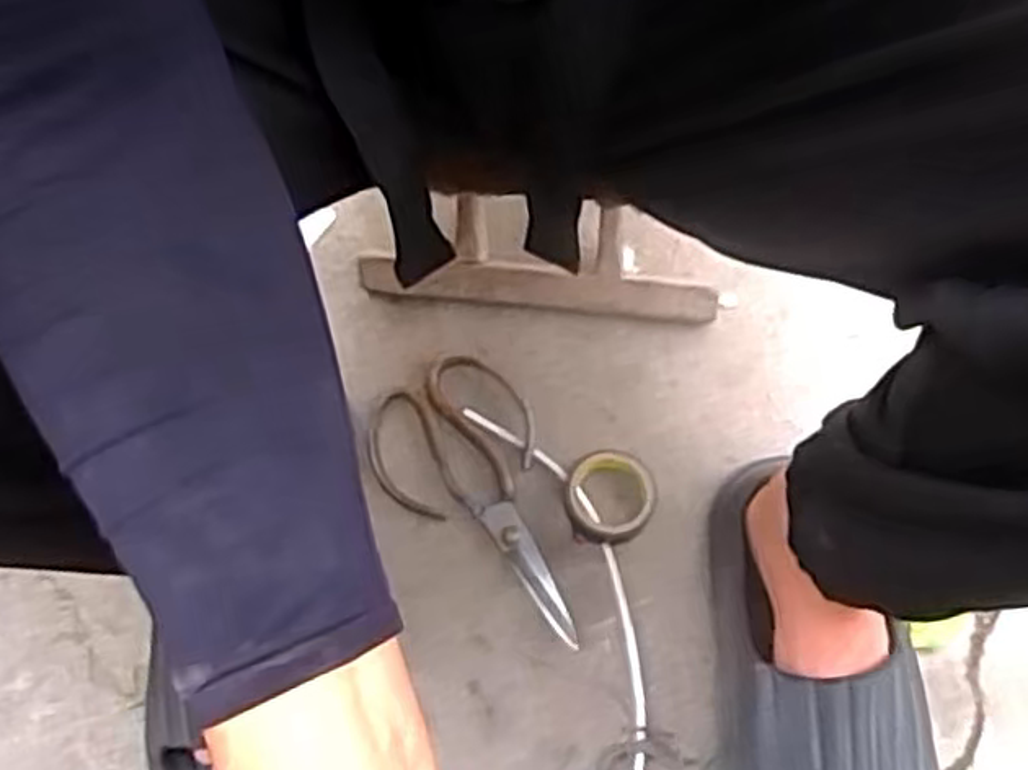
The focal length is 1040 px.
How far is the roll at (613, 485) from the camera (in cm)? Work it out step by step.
Edge pixels: (609, 450), (609, 546)
Real size ≈ 6.2 cm
Apparent size = 546 - 450 = 96 px
Distance = focal length × real size / apparent size = 1040 × 6.2 / 96 = 67.2 cm
